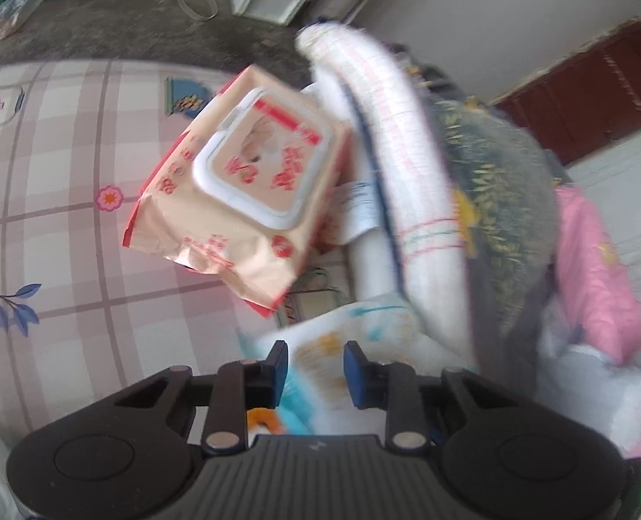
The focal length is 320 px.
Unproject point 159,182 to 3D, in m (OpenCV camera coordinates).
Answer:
(-0.090, -0.044, 0.160)

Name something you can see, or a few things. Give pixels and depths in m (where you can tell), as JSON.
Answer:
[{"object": "towel roll", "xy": [403, 189], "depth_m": 0.256}, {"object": "white printed pack", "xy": [356, 325]}]

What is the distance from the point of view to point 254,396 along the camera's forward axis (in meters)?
0.10

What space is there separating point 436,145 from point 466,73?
2225mm

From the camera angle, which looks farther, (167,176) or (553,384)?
(553,384)

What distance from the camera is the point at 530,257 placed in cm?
32.7

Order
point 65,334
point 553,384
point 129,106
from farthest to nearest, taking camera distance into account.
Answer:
point 553,384
point 129,106
point 65,334

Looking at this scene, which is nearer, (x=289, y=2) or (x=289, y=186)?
(x=289, y=186)

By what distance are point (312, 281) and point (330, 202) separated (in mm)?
73

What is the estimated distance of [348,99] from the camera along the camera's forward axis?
30.8cm

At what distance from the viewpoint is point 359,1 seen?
44.32 inches

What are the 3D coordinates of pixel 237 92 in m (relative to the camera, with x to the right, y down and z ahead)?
(-0.061, -0.126, 0.210)

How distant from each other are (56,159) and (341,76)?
28.6 cm

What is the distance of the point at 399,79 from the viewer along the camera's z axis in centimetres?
27.1

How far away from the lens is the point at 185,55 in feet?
2.74

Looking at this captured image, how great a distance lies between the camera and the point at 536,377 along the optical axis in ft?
1.21

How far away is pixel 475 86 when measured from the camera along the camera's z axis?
197.8 cm

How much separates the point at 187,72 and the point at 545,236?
488mm
